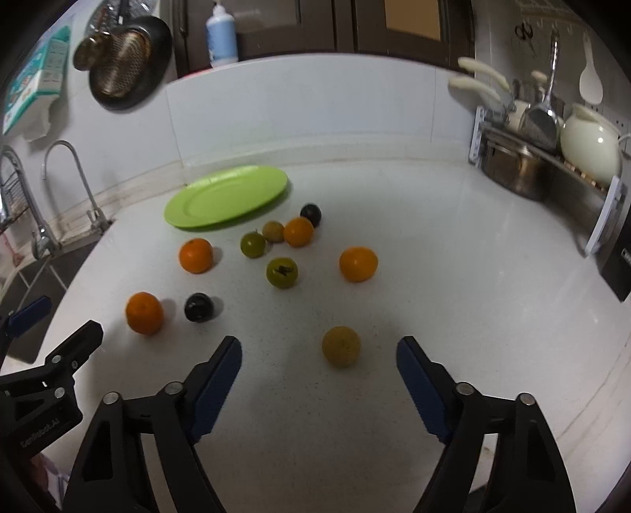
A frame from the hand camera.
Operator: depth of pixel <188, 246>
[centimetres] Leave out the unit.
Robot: 23.4
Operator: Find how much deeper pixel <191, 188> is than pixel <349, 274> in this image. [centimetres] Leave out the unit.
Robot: 18.5
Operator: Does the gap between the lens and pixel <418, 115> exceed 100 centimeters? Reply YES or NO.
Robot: NO.
